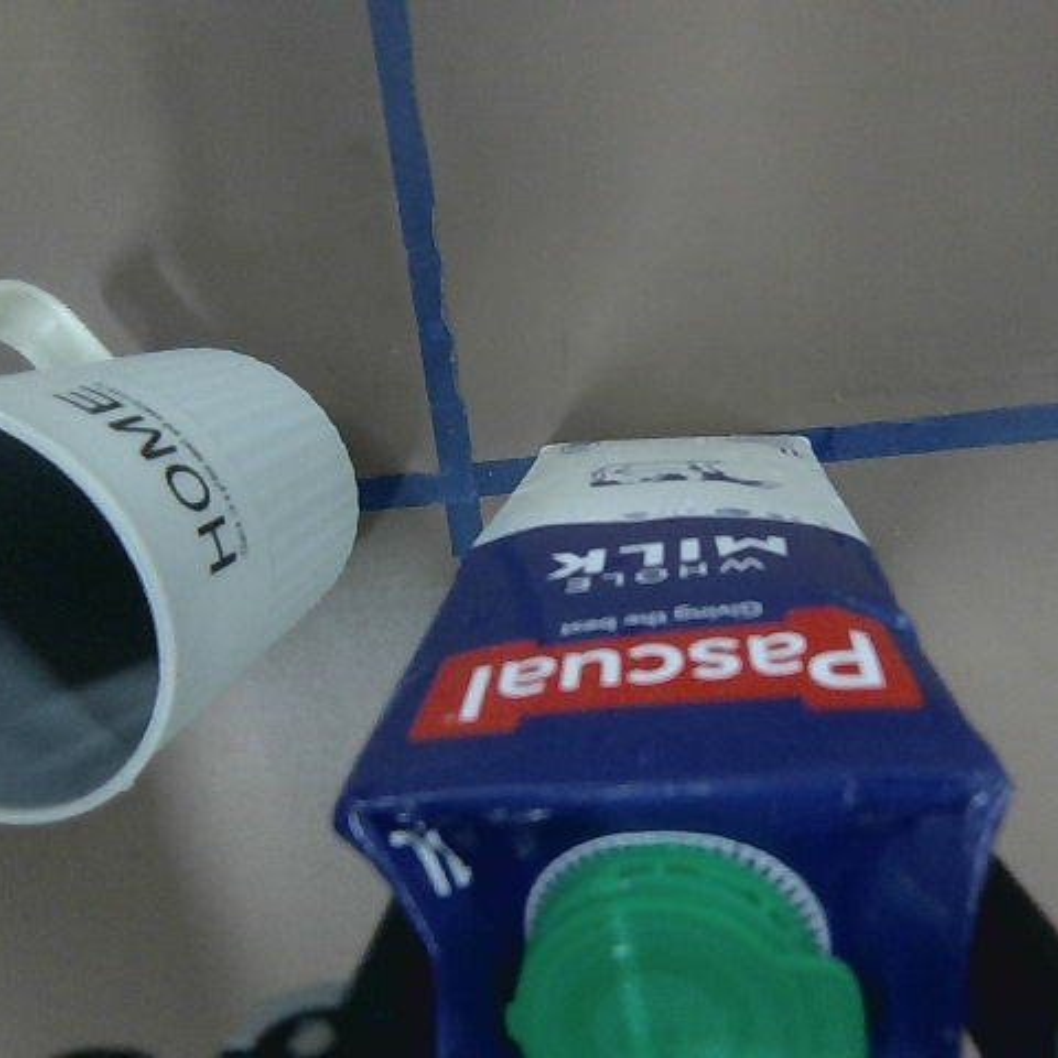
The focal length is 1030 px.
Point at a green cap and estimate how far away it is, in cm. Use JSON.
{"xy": [668, 953], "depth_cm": 9.8}
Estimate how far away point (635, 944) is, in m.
0.098
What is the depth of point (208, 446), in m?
0.210
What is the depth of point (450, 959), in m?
0.109
